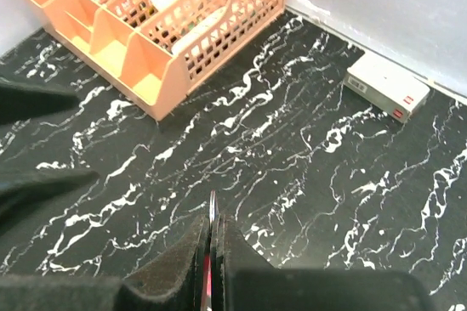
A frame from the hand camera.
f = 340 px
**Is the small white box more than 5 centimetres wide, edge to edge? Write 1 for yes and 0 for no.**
1

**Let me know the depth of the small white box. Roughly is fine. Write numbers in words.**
Fifty centimetres.

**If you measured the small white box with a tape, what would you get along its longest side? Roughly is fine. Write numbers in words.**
Eleven centimetres.

